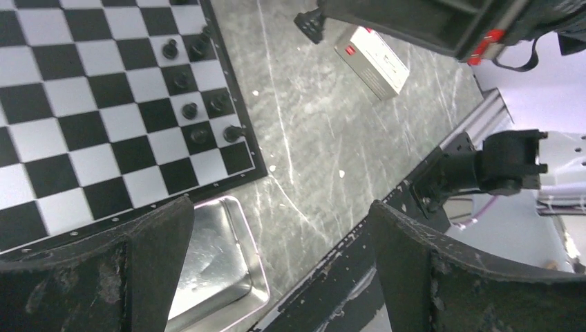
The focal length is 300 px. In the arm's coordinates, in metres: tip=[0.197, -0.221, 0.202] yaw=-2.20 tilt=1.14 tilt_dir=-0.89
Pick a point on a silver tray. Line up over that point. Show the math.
Silver tray: pixel (222, 287)
Where the gripper would land: (198, 212)
Error right in the picture ≈ 0.032 m
Error up in the picture ≈ -0.078 m
Picture right, in the arm's axes = (cos(yaw), sin(yaw)) = (cos(-2.20), sin(-2.20)) = (-0.589, -0.808)
Picture up, in the arm's axes = (-sin(yaw), cos(yaw)) = (0.808, -0.589)
Move = error right · picture right + error up · picture up = 0.032 · (-0.589, -0.808) + (-0.078) · (0.808, -0.589) = (-0.082, 0.020) m
New position = tip + move = (0.197, -0.221) + (-0.082, 0.020) = (0.115, -0.201) m
Length of the move = √((-0.082)² + 0.020²) = 0.084 m
Lined up before the move (within 0.02 m)? 0.084 ≥ 0.02, so no
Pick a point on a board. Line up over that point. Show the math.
Board: pixel (104, 155)
Where the gripper would land: (198, 212)
Error right in the picture ≈ -0.089 m
Error up in the picture ≈ 0.049 m
Picture right, in the arm's axes = (cos(yaw), sin(yaw)) = (cos(-2.20), sin(-2.20)) = (-0.589, -0.808)
Picture up, in the arm's axes = (-sin(yaw), cos(yaw)) = (0.808, -0.589)
Move = error right · picture right + error up · picture up = -0.089 · (-0.589, -0.808) + 0.049 · (0.808, -0.589) = (0.092, 0.043) m
New position = tip + move = (0.197, -0.221) + (0.092, 0.043) = (0.289, -0.178) m
Length of the move = √(0.092² + 0.043²) = 0.102 m
Lined up before the move (within 0.02 m)? 0.102 ≥ 0.02, so no
